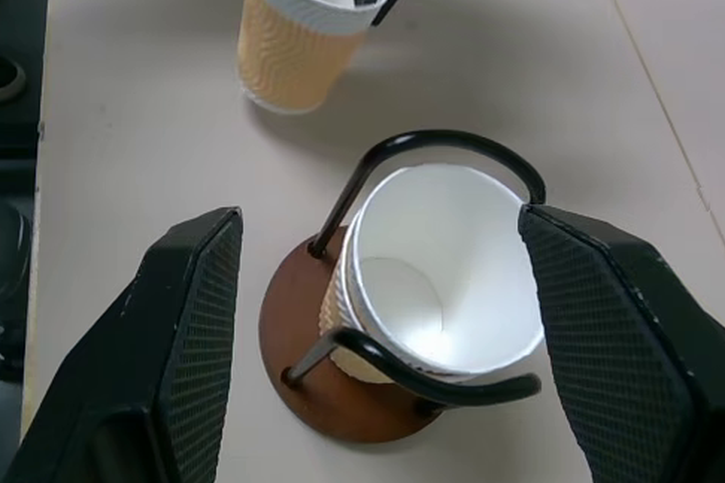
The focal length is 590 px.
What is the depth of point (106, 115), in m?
0.32
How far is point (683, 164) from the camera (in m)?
0.39
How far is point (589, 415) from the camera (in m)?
0.08
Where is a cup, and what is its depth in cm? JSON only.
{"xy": [305, 26], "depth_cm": 27.1}
